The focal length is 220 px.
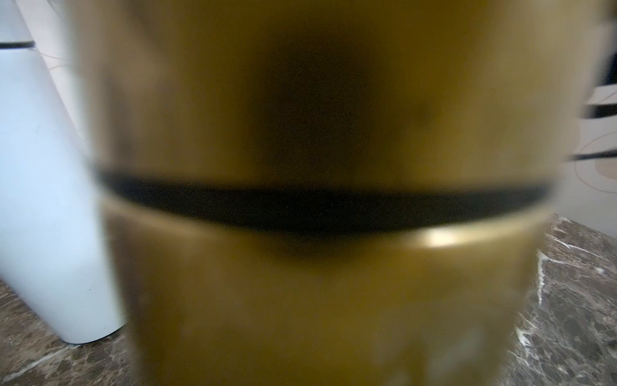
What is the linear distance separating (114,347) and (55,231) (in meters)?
0.109

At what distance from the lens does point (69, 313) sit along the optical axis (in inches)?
6.15

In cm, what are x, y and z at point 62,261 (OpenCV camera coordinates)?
(-15.6, 4.2, 13.8)

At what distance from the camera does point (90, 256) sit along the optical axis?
0.495 ft

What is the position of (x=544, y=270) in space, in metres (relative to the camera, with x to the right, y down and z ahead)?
(0.305, 0.092, 0.275)

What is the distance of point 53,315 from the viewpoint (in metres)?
0.154

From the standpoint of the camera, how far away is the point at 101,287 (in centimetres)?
16.4

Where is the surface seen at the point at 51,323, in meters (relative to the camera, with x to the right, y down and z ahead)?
(-0.188, 0.090, 0.159)

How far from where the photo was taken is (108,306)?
0.567 feet

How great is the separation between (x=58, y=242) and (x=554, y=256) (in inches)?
20.50

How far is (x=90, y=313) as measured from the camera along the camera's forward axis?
0.165 meters

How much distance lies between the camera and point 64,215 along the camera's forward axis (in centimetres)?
13.0

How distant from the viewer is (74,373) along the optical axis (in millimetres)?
162

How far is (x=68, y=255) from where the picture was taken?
0.457 feet
